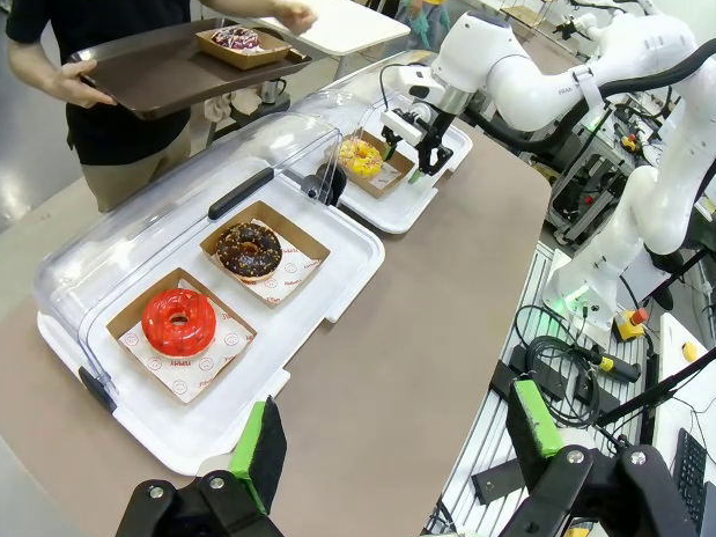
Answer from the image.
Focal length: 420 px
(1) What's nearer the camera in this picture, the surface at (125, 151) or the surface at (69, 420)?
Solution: the surface at (69, 420)
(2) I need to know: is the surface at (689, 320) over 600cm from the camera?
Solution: no
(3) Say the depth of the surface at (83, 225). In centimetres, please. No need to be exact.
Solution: 153cm
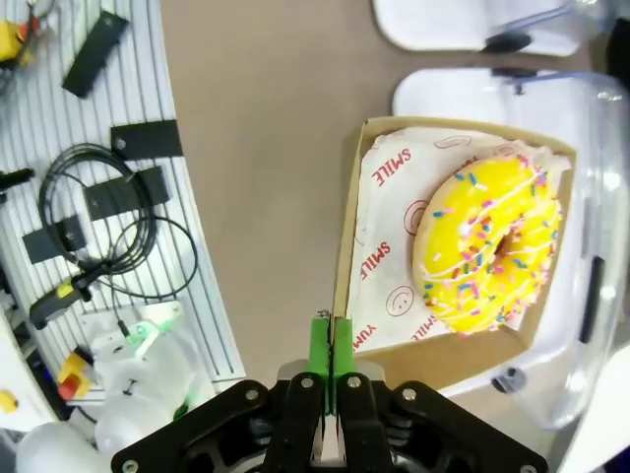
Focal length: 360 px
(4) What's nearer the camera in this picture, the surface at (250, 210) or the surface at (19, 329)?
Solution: the surface at (250, 210)
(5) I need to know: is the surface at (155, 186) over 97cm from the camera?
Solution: no
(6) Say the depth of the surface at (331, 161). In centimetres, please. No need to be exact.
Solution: 40cm
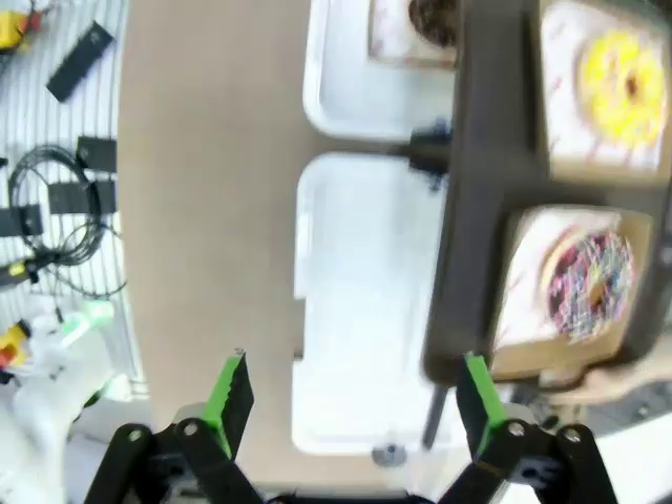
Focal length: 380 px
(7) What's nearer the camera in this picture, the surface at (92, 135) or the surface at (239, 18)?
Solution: the surface at (239, 18)
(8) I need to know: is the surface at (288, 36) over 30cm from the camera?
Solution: yes
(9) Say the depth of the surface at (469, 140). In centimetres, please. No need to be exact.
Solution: 23cm
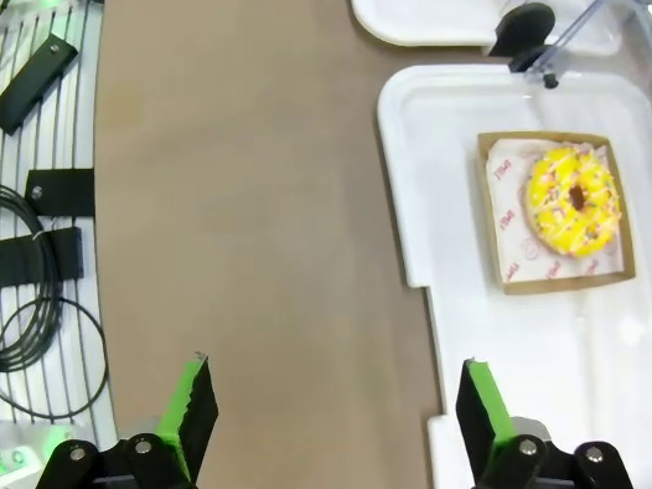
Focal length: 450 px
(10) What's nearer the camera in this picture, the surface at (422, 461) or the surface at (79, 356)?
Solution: the surface at (422, 461)
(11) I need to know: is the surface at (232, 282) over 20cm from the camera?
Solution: yes
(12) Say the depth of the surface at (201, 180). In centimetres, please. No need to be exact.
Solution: 35cm
